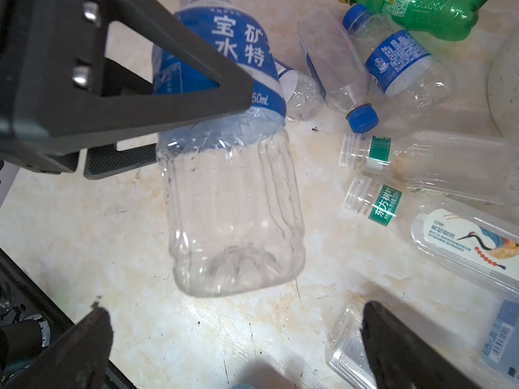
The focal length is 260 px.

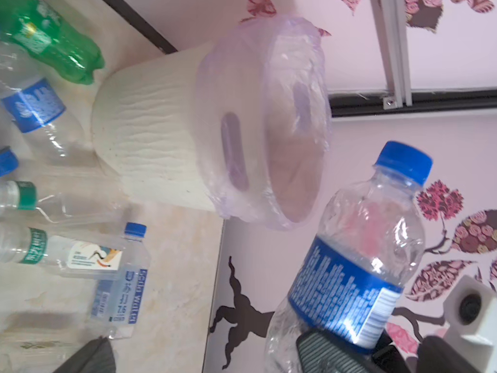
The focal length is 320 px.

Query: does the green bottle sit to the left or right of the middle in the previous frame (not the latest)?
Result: right
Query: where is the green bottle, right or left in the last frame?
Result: left
